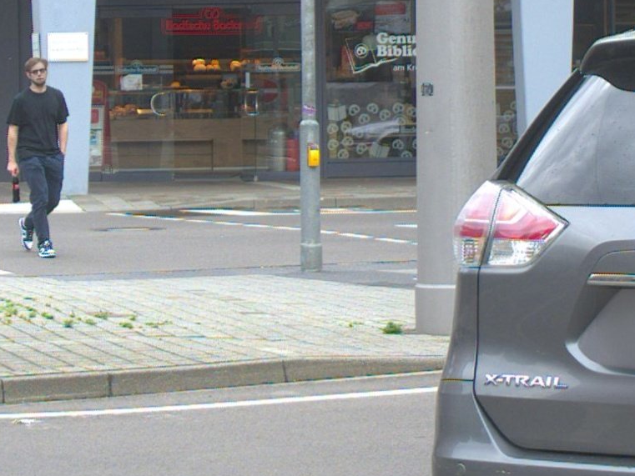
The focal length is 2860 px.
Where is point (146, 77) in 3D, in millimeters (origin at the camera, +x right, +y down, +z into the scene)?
(-2339, -2188, 39016)

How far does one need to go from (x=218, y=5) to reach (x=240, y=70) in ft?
22.3

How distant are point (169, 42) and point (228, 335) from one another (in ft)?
95.9

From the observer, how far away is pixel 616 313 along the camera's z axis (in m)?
6.29

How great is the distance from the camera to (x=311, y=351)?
1574cm

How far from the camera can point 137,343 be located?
15.9 meters

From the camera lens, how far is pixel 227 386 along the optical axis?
47.3 feet

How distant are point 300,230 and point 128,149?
1224 centimetres

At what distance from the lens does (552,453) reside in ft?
20.7

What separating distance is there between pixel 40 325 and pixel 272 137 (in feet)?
87.1

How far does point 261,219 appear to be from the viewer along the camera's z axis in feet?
100

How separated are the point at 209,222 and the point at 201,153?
13623mm

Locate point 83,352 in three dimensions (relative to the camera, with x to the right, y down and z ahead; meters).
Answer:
(-1.26, 0.61, 15.34)

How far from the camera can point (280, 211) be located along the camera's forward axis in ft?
106

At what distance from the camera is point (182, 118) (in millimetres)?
43358

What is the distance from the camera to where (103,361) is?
14778 millimetres

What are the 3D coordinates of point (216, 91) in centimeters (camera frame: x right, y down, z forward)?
(-161, -233, 4581)
